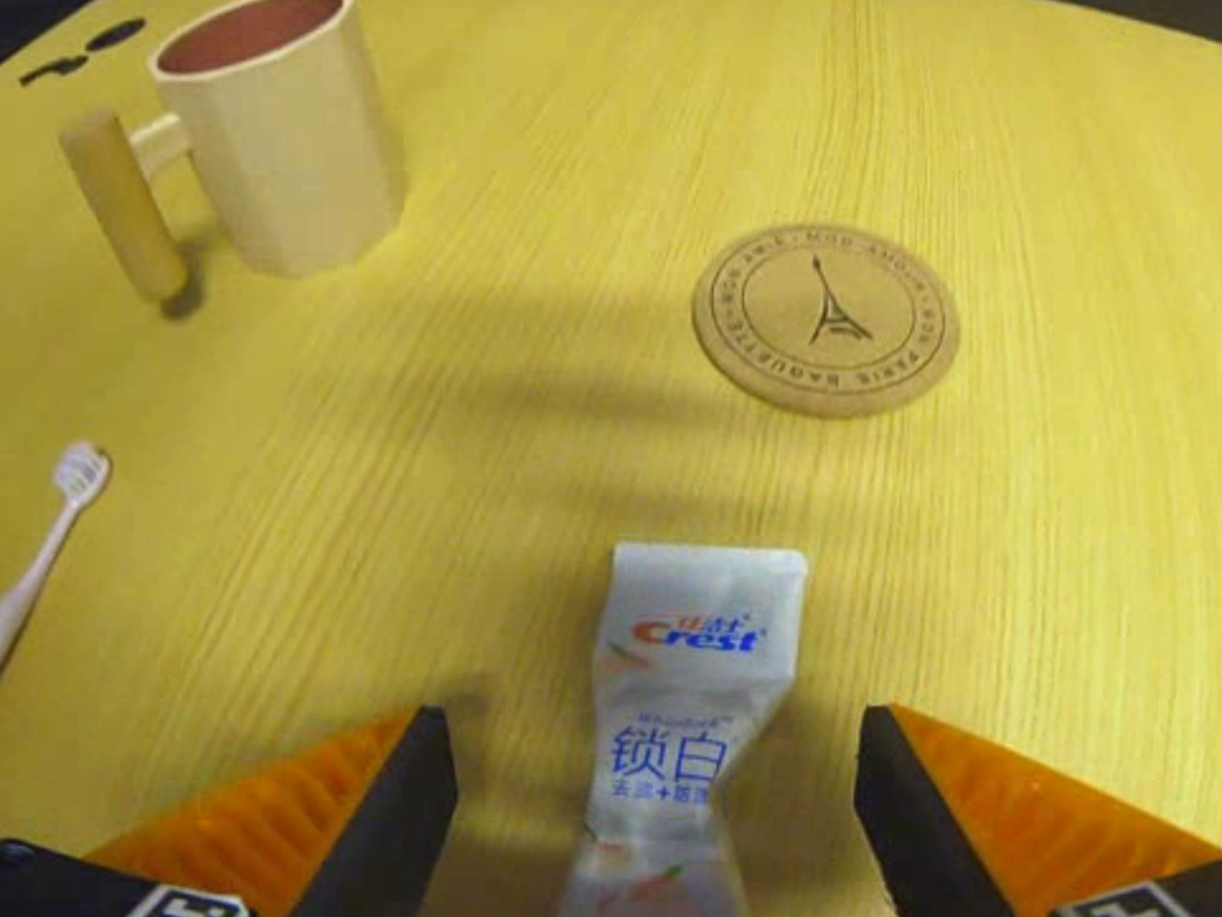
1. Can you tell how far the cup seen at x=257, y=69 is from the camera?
21.7 centimeters
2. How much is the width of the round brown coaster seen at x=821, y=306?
9.0 centimeters
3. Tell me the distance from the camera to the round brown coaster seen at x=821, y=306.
27.4 centimeters
